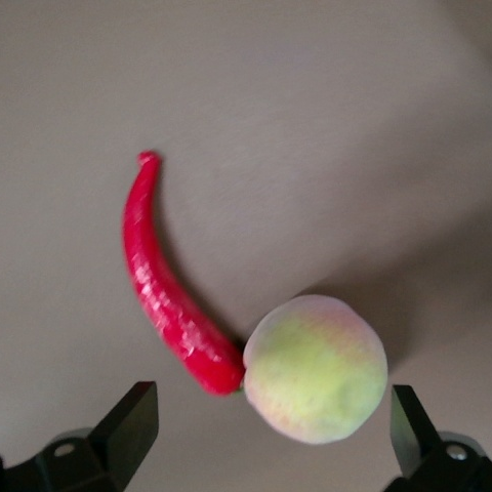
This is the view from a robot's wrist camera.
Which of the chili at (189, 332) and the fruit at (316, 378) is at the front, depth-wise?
fruit

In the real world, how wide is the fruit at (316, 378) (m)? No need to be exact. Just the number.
0.07

